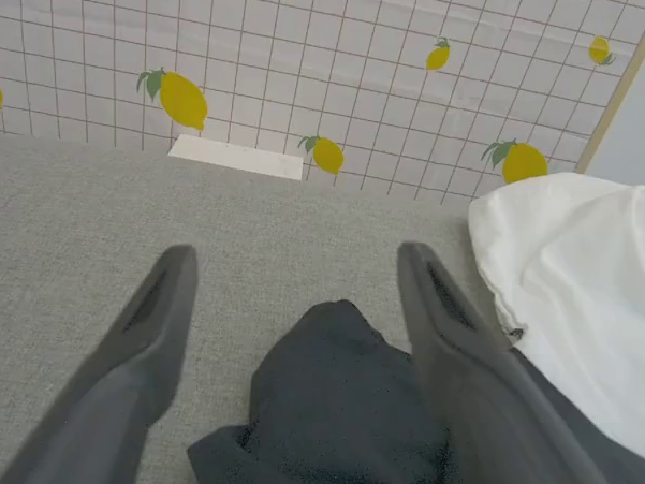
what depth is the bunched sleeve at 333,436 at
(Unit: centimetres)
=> Depth: 20.4 cm.
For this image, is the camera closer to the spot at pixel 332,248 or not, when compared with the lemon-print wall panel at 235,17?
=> Yep.
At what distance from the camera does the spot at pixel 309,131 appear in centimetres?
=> 89.0 cm, roughly.
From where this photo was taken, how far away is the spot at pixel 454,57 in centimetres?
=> It's roughly 81.9 cm from the lens.
